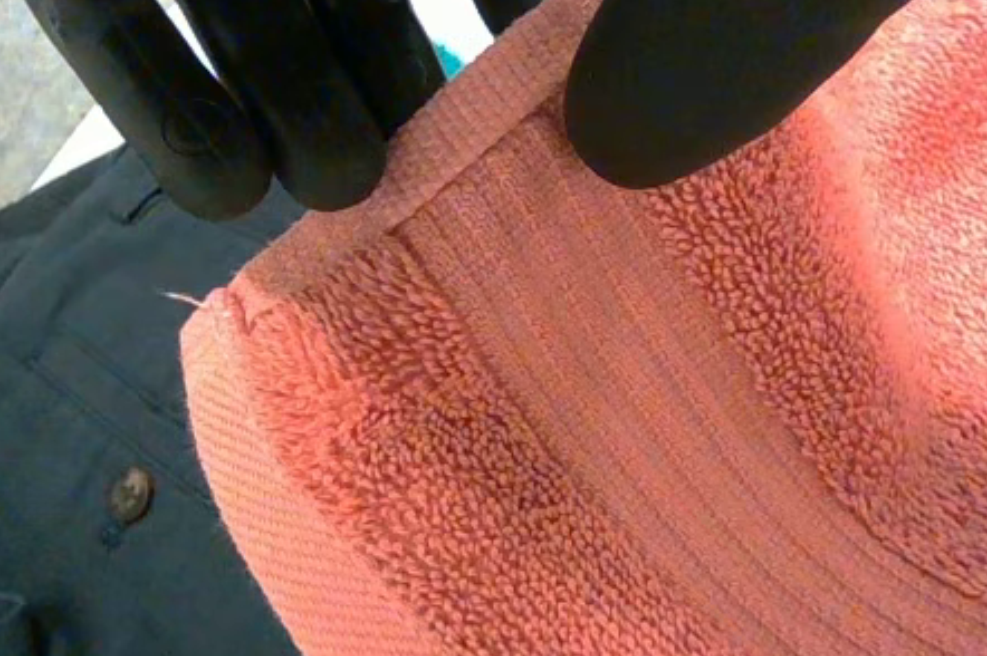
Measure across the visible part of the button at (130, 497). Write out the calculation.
Actual size: about 1.4 cm
Edges: (112, 516), (150, 478)
Apparent size = sqrt((150 - 112)^2 + (516 - 478)^2) = 54 px
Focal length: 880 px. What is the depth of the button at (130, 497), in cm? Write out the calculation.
Distance from the camera = focal length * actual size / apparent size = 880 * 1.4 / 54 = 22.8 cm
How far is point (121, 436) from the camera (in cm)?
25.4
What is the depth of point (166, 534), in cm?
23.1
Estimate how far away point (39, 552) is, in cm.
23.9
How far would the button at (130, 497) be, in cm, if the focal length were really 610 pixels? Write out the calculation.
Distance from the camera = focal length * actual size / apparent size = 610 * 1.4 / 54 = 15.8 cm
